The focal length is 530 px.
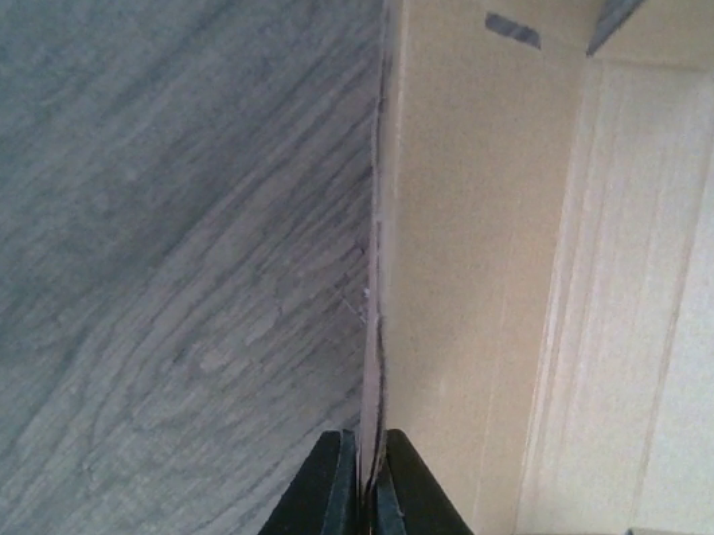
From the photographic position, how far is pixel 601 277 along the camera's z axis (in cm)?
20.1

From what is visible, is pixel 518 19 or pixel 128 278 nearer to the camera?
pixel 518 19

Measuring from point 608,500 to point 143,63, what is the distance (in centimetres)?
27.3

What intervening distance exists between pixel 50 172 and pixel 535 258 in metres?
0.222

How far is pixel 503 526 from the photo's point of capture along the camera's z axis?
21.1 centimetres

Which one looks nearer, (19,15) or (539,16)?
(539,16)

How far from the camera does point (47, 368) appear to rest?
253 mm

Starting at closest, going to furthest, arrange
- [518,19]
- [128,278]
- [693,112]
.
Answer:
[518,19]
[693,112]
[128,278]

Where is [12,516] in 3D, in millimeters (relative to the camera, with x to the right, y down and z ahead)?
(-171, 124, 260)

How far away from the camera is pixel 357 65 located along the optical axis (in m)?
0.222

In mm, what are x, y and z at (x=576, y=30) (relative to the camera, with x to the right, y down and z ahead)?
(79, -85, 188)

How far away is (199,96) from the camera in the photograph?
234 millimetres

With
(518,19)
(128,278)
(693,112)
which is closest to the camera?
(518,19)

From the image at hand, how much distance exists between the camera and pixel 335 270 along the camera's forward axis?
228 mm

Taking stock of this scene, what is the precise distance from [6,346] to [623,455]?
284 millimetres

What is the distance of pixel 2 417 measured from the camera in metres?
0.258

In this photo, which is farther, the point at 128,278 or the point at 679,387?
the point at 128,278

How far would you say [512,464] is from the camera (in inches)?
8.15

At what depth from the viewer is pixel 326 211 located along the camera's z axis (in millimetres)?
227

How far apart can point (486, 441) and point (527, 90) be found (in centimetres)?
12.9

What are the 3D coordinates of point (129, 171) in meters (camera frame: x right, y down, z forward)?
(-0.104, -0.044, 0.241)

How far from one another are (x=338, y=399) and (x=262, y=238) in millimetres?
78

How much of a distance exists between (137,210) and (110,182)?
0.019 meters
